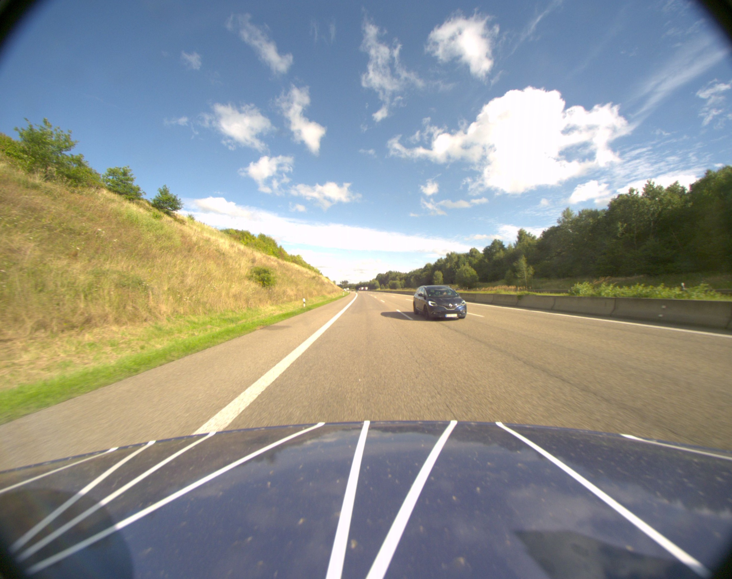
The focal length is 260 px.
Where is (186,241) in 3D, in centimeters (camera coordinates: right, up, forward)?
(-1650, 459, 2343)

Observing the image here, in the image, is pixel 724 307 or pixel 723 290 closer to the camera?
pixel 724 307

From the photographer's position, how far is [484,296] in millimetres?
23248

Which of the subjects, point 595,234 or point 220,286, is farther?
point 595,234

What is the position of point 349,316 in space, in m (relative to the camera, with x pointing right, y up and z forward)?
(-1.15, -1.49, 16.21)

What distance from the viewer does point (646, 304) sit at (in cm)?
983

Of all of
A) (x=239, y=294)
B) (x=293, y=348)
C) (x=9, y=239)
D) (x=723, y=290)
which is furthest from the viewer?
(x=723, y=290)

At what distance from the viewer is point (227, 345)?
851 cm

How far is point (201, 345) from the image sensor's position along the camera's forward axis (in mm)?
8051

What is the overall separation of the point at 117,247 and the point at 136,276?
319 centimetres

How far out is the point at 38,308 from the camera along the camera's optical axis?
6.98 m

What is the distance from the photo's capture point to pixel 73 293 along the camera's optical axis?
8663mm

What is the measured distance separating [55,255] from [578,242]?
78.5 metres

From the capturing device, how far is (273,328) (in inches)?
457

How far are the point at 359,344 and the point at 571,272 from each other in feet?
218

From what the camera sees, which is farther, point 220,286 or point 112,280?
point 220,286

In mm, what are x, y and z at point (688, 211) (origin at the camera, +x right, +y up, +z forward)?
(53139, 13305, 42594)

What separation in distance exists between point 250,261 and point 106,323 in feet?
90.4

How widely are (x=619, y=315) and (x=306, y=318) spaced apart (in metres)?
15.1

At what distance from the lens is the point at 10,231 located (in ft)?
31.9

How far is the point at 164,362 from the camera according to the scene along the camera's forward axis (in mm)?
6269

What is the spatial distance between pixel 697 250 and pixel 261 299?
184 ft

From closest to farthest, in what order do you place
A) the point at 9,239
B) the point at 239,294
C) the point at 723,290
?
the point at 9,239 < the point at 239,294 < the point at 723,290
